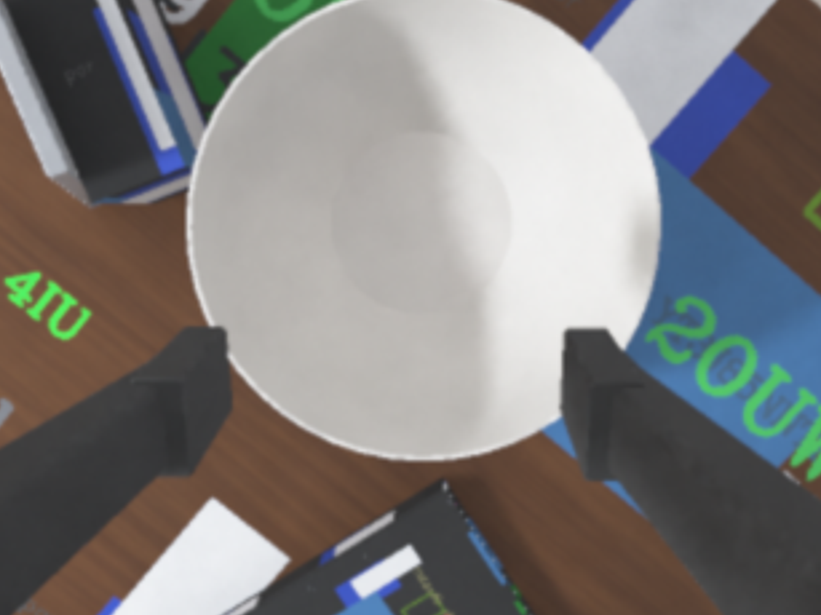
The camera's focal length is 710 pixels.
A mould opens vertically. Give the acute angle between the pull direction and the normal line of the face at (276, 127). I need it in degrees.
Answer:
61
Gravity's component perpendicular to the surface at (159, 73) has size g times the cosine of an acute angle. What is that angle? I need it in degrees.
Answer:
89
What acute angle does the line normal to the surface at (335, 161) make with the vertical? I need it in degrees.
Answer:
36
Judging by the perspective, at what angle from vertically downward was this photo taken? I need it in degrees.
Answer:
8
